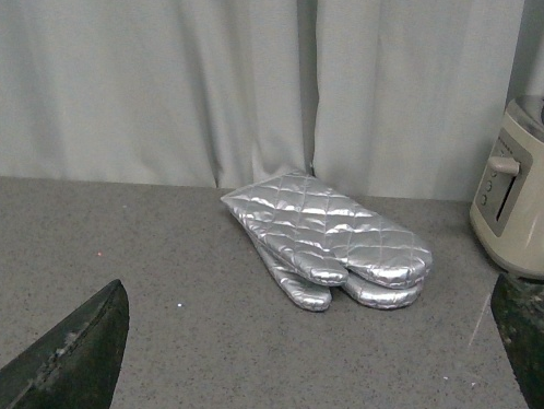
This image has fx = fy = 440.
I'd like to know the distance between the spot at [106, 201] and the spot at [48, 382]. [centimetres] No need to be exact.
approx 63 centimetres
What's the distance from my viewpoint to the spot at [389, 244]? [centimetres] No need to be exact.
I'd say 52 centimetres.
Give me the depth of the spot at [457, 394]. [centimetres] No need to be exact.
The camera is 40 centimetres from the spot at [457, 394].
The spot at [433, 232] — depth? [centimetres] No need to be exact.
The spot at [433, 232] sits about 62 centimetres away.
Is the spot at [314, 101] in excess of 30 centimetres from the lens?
yes
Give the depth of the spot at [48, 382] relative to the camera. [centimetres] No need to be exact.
Somewhere near 7 centimetres.
